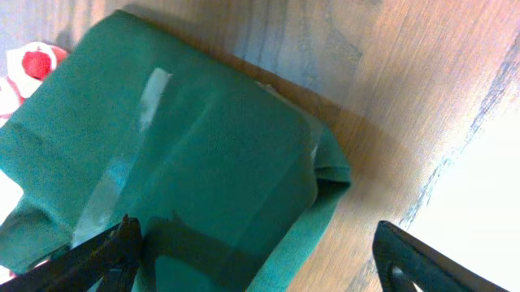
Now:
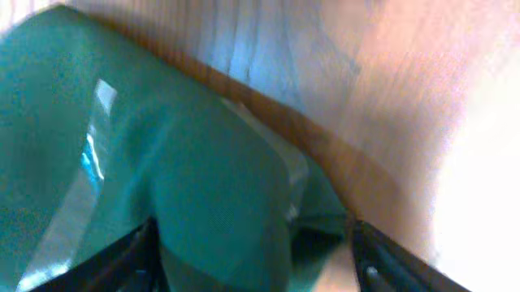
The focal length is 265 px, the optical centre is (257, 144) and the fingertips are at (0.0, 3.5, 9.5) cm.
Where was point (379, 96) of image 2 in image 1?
[376, 73]
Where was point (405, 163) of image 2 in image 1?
[397, 119]
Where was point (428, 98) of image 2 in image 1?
[412, 71]
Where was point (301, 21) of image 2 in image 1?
[318, 19]
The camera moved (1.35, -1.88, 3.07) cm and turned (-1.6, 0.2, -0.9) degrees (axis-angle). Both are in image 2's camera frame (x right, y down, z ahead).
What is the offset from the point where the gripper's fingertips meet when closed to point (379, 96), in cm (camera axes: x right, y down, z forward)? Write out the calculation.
In image 1: (376, 73)
Lens distortion: small
With the camera's turn undone = (376, 73) rotated by (1.6, -0.2, 0.9) degrees = (377, 67)
Disparity in y = 67 - 96 = -29 px
Pixels from centre = 67 - 144 = -77 px
Depth = (focal length * move down - pixels from centre * move ahead) / disparity = (265 * (-1.88) - (-77) * 3.07) / (-29) = (-498.2 - (-236.39)) / (-29) = -261.81 / (-29) = 9.0 cm
Right of the camera = (x - centre x) * depth / focal length = (379 - 257) * 9.0 / 265 = 4.1 cm
Down from the camera = (y - centre y) * depth / focal length = (96 - 144) * 9.0 / 265 = -1.6 cm
Offset = (right, down, depth) - fingertips = (4.1, -1.6, 9.0) - (0.0, 3.5, 9.5) = (4.1, -5.1, -0.5) cm
Would the fingertips close on that exact spot? no
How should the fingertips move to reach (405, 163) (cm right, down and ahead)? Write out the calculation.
In image 1: (397, 119)
Lens distortion: small
With the camera's turn undone = (397, 119) rotated by (1.6, -0.2, 0.9) degrees = (397, 114)
Disparity in y = 114 - 163 = -49 px
Pixels from centre = 114 - 144 = -30 px
Depth = (focal length * move down - pixels from centre * move ahead) / disparity = (265 * (-1.88) - (-30) * 3.07) / (-49) = (-498.2 - (-92.1)) / (-49) = -406.1 / (-49) = 8.3 cm
Right of the camera = (x - centre x) * depth / focal length = (405 - 257) * 8.3 / 265 = 4.6 cm
Down from the camera = (y - centre y) * depth / focal length = (163 - 144) * 8.3 / 265 = 0.6 cm
Offset = (right, down, depth) - fingertips = (4.6, 0.6, 8.3) - (0.0, 3.5, 9.5) = (4.6, -2.9, -1.2) cm
Would the fingertips close on that exact spot? no
